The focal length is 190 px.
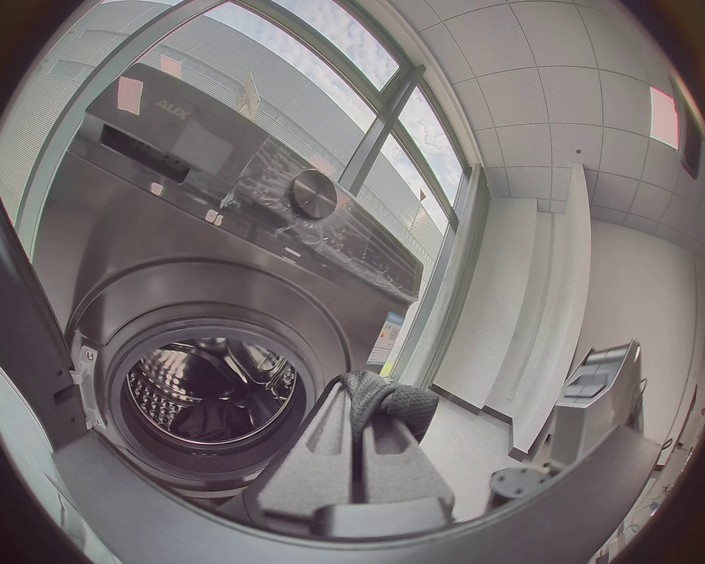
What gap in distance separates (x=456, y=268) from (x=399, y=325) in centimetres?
174.9

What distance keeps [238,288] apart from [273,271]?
4.3 centimetres

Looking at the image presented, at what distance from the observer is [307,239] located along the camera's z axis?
0.714 ft

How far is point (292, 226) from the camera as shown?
0.663 feet

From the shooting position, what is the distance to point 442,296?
1827 mm

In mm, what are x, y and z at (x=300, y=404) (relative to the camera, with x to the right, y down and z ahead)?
(-93, 220, 296)

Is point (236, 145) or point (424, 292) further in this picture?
point (424, 292)

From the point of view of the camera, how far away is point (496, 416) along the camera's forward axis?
164.3cm

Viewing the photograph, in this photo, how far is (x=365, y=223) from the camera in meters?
0.280

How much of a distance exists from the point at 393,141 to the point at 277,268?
153.8cm

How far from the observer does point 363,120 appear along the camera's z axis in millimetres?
1086

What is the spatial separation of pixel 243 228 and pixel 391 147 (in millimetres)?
1494

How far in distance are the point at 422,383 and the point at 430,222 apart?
1720mm

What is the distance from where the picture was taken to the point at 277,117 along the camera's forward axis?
2.480 feet

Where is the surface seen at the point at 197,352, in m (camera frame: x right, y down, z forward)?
(-0.401, 0.183, 0.389)

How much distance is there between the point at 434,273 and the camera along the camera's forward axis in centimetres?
201.7

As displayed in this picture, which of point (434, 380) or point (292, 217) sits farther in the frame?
point (434, 380)

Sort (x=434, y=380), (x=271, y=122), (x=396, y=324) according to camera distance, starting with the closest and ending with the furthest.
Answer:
(x=396, y=324) → (x=271, y=122) → (x=434, y=380)

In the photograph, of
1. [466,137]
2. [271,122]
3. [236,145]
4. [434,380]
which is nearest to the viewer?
[236,145]

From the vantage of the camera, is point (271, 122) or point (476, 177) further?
point (476, 177)

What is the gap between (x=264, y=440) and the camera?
0.291 m

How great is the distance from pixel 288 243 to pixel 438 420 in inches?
76.24

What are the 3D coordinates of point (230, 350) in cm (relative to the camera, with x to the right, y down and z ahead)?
(-32.9, 18.6, 44.0)
